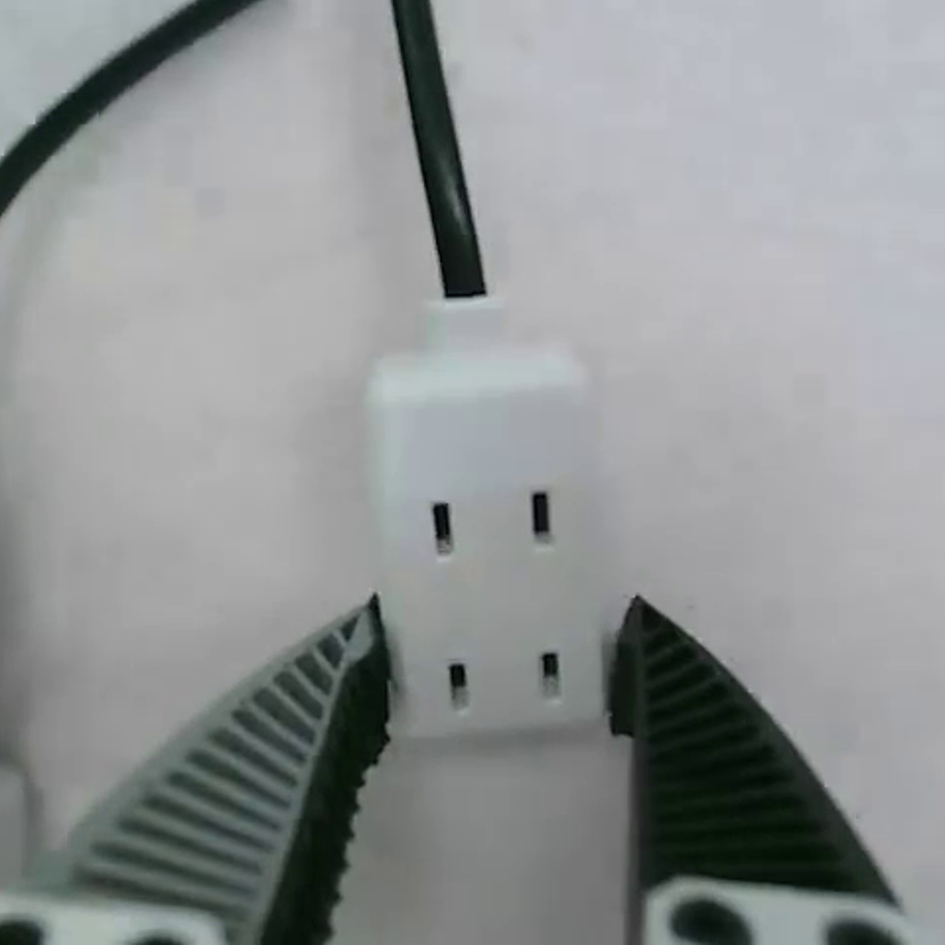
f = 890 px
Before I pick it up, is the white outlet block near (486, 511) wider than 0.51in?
Yep.
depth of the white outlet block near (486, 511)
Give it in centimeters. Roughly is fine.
Close to 11cm.
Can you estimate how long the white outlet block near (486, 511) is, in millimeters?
57mm, roughly.
